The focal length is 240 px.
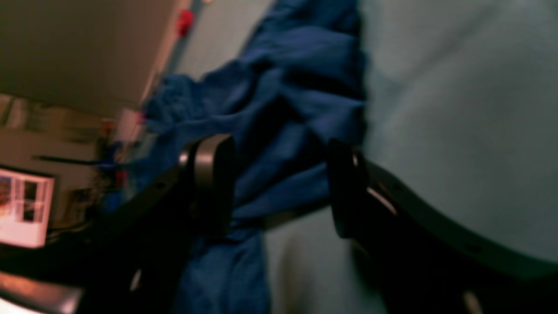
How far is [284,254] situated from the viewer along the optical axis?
0.510ft

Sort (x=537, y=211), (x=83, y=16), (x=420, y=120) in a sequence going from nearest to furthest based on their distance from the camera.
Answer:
(x=537, y=211)
(x=420, y=120)
(x=83, y=16)

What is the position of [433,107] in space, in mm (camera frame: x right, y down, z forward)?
(67, -22, 104)

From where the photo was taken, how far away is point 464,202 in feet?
0.300

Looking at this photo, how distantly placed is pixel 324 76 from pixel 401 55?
0.144 feet

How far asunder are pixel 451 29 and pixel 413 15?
0.071ft

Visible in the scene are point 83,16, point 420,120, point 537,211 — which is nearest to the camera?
point 537,211

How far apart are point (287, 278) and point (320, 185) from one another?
2.48 inches

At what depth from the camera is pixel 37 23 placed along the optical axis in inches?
21.71

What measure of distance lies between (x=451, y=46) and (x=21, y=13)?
84.0 centimetres

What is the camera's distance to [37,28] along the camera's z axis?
0.557 metres

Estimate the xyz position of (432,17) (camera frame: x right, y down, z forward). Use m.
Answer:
(0.071, -0.065, 0.110)

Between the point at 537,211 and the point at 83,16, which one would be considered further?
the point at 83,16

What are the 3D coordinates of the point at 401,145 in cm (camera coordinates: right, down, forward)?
(5.8, -0.6, 11.4)

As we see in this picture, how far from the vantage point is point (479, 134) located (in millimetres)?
91

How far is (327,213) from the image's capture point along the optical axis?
139 millimetres

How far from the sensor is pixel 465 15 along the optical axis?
10.0 centimetres

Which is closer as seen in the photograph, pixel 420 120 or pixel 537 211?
pixel 537 211

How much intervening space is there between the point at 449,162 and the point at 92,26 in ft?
2.584

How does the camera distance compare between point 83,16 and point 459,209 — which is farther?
point 83,16

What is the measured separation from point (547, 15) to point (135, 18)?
0.744 m

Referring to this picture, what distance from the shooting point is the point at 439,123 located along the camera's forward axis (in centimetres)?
10.2

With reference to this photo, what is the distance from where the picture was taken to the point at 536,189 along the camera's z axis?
0.254 ft
